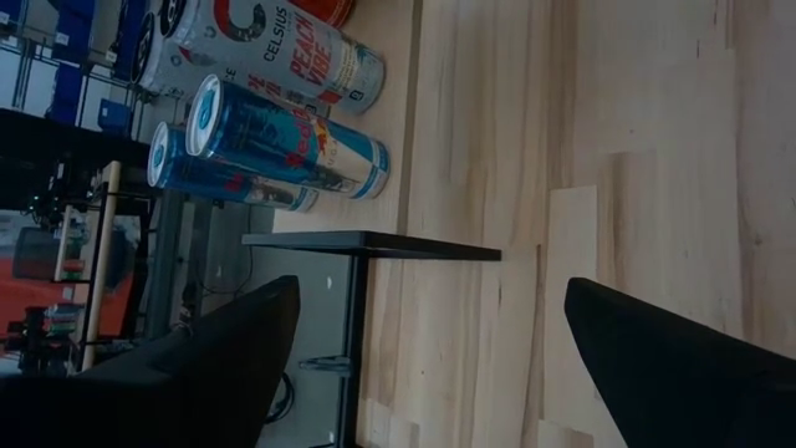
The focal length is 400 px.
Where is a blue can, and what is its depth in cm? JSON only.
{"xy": [266, 138], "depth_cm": 24.3}
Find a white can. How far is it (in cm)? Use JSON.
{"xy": [258, 35], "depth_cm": 25.3}
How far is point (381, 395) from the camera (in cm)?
49.3
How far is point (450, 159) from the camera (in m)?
0.464
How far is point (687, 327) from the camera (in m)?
0.074
